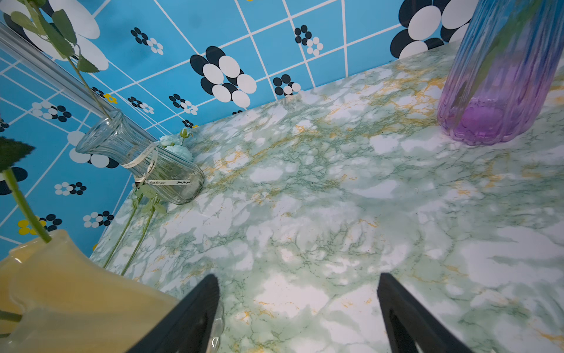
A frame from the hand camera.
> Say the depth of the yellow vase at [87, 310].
Roughly 6.4 inches from the viewpoint.
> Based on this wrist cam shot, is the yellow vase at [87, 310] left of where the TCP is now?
yes
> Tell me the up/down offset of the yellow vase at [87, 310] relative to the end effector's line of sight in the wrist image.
3.1 inches down.
